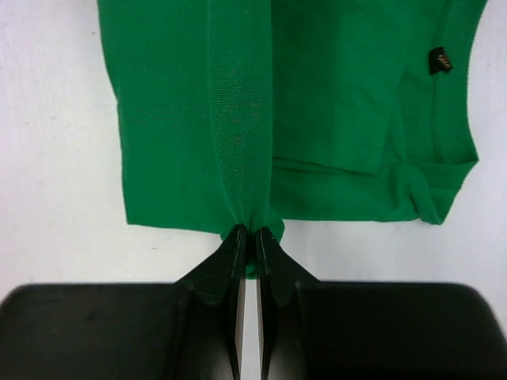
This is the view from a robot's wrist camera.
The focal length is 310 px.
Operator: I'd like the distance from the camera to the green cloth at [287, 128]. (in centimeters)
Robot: 24.2 centimeters
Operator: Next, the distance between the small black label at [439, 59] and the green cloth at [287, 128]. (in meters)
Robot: 0.118 meters
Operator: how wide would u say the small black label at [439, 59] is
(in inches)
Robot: 0.5 inches
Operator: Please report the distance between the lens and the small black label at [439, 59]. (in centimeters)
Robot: 22.2 centimeters
